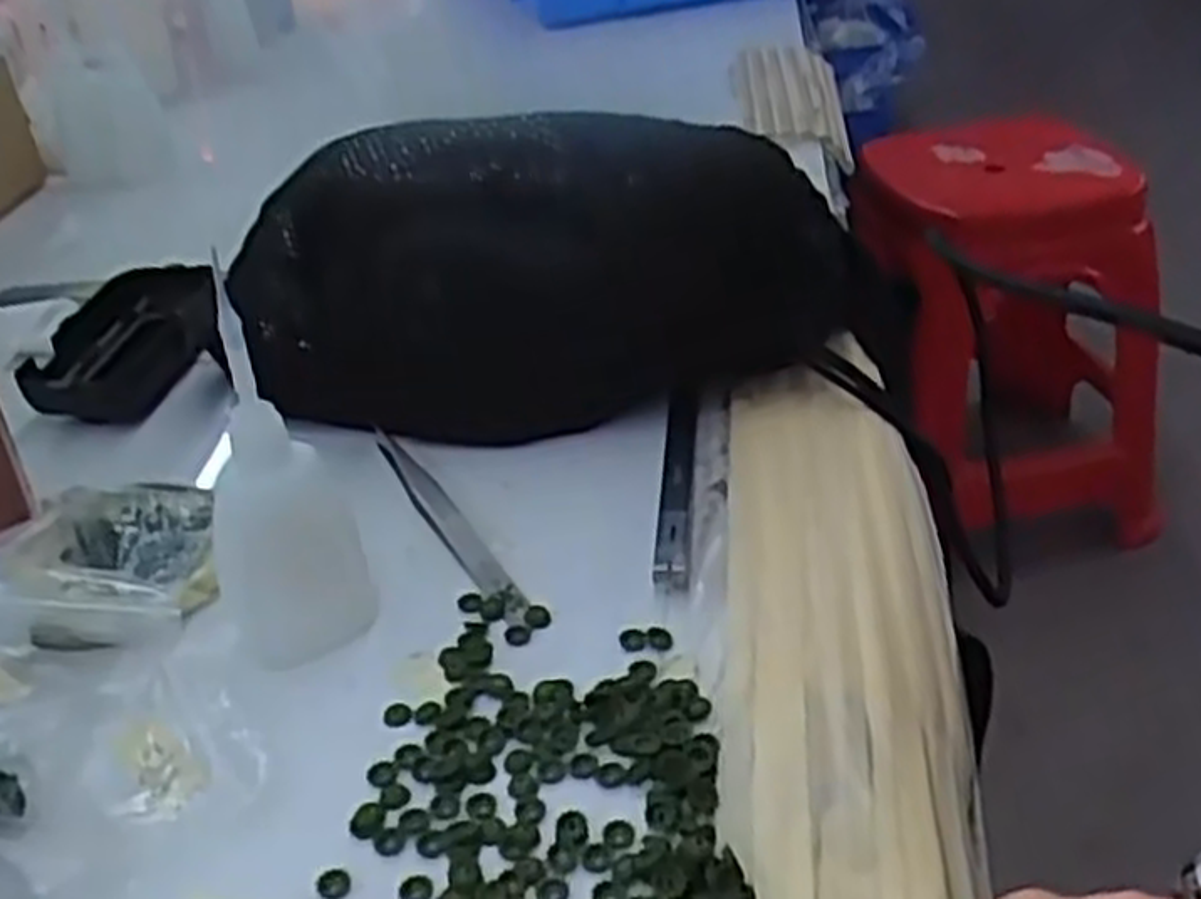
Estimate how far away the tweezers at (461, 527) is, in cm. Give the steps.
Opposite edges: (376, 429), (525, 623)
Real span across the view ~ 8.5 cm
Span in the image = sqrt((525 - 376)**2 + (623 - 429)**2) = 245 px
Focal length ~ 1260 px
Depth = focal length * real span / span in the image = 1260 * 8.5 / 245 = 43.7 cm
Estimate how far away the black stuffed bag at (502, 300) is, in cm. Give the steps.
Opposite edges: (229, 300), (853, 254)
Real span across the view ~ 24.4 cm
Span in the image = sqrt((853 - 229)**2 + (300 - 254)**2) = 626 px
Depth = focal length * real span / span in the image = 1260 * 24.4 / 626 = 49.1 cm
